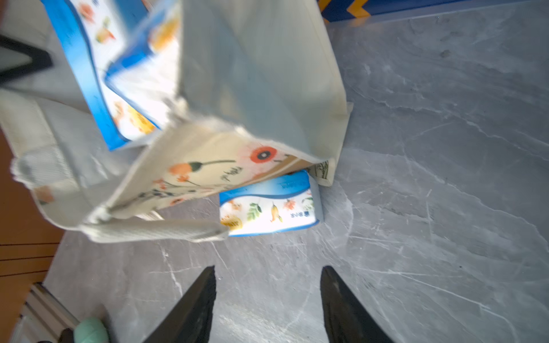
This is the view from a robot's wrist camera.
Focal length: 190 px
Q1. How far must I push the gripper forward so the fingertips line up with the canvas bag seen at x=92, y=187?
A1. About 11.2 cm, forward only.

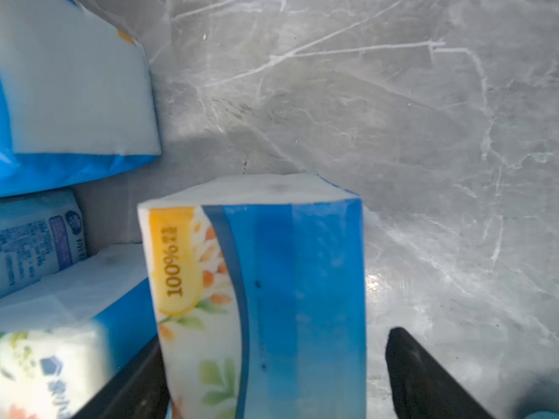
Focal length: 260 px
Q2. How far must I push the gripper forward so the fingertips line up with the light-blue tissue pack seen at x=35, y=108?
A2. About 1.7 cm, forward only.

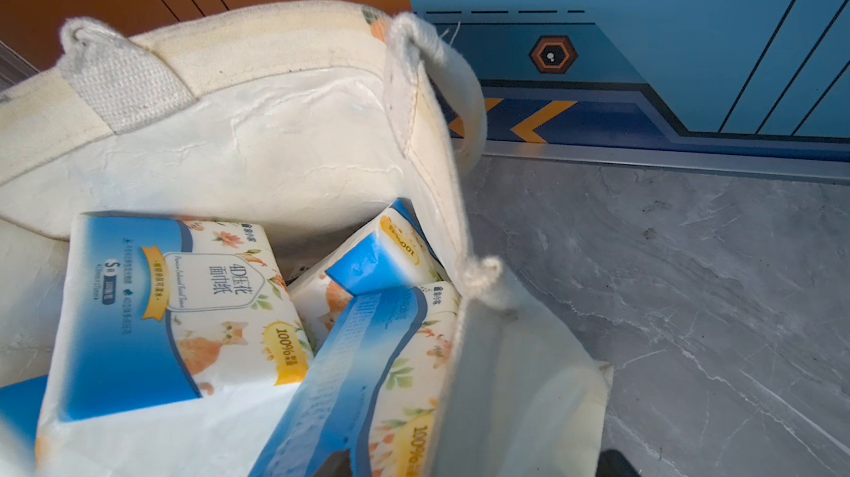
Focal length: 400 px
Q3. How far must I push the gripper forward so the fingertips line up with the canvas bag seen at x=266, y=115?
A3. About 14.4 cm, forward only.

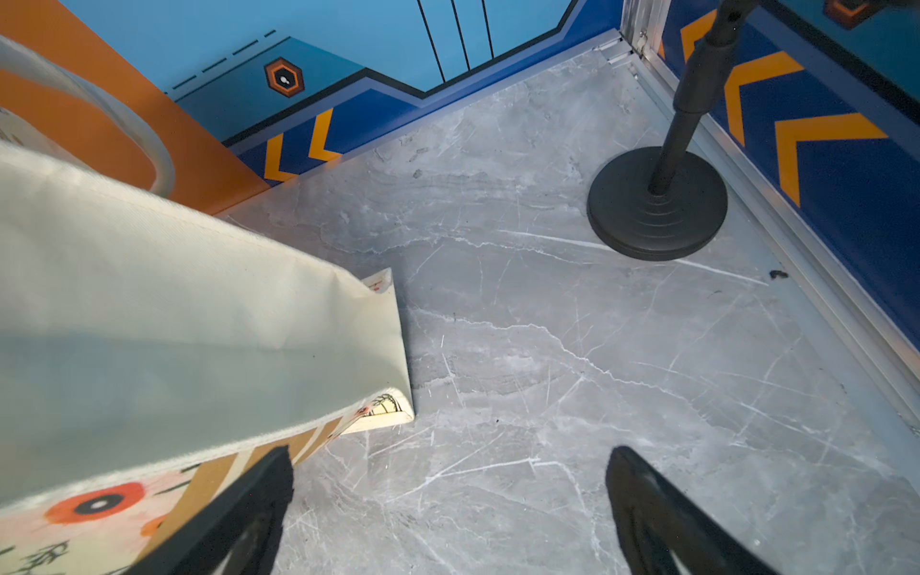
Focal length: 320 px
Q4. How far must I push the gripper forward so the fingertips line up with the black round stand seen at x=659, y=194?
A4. About 23.3 cm, forward only.

